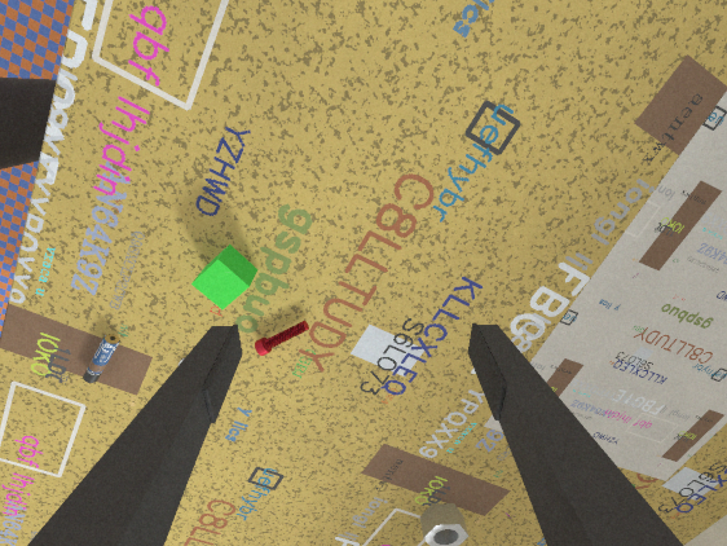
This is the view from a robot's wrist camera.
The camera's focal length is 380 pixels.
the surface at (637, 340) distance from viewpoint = 0.310 metres
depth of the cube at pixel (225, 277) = 0.243 metres
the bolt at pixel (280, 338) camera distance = 0.285 metres
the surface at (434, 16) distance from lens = 0.207 metres
